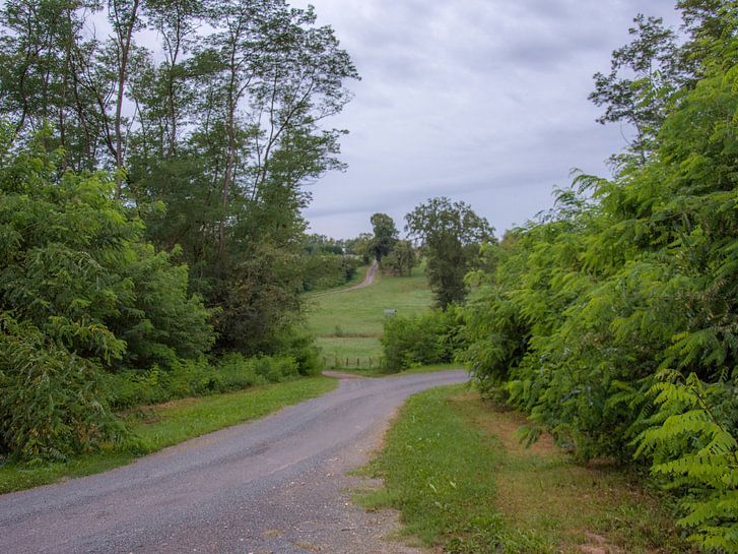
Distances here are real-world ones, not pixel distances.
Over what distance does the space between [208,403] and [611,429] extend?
1342 cm

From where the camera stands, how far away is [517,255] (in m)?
14.4

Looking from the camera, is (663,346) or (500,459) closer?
(663,346)

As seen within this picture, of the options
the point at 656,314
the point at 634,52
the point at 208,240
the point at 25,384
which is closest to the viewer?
the point at 656,314

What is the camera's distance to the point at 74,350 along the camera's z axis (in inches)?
450

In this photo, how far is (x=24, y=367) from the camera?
342 inches

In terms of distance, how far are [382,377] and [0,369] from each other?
23422 millimetres

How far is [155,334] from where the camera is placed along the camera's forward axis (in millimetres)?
18130

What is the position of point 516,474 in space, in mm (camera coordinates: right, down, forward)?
(2107, 2818, 7801)

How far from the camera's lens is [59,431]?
873 cm

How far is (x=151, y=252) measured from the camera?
18335mm

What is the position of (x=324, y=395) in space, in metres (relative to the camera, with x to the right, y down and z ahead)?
(-1.61, 4.30, 19.78)

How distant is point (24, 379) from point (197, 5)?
2106cm

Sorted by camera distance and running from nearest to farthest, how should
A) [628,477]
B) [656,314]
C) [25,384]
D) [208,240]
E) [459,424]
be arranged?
[656,314] → [628,477] → [25,384] → [459,424] → [208,240]

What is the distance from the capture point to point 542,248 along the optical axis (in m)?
11.5

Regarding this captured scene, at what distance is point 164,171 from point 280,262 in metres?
6.93

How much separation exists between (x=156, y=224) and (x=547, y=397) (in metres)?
21.0

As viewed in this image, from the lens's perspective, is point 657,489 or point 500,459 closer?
point 657,489

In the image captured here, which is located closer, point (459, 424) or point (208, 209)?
point (459, 424)

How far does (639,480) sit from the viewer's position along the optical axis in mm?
7030

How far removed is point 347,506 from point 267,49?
83.3 feet

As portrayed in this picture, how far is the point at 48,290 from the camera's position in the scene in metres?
10.3

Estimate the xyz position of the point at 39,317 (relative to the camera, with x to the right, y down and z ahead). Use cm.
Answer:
(-620, 76, 1033)
